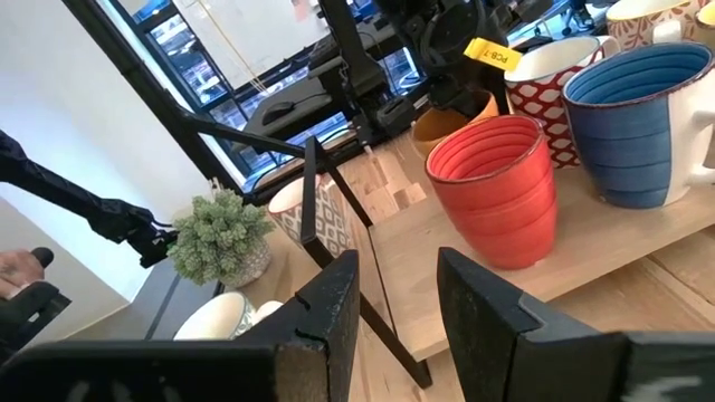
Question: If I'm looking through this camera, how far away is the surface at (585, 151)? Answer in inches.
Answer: I'd say 10.9 inches.

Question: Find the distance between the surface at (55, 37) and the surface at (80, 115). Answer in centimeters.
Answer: My estimate is 55.5 centimeters.

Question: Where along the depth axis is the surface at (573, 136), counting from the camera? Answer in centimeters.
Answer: 28.5 centimeters or so.

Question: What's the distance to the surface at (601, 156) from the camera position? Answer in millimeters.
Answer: About 265 millimeters.

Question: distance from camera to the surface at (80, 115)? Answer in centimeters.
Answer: 281.7 centimeters, roughly.

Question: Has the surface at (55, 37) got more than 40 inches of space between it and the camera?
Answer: yes

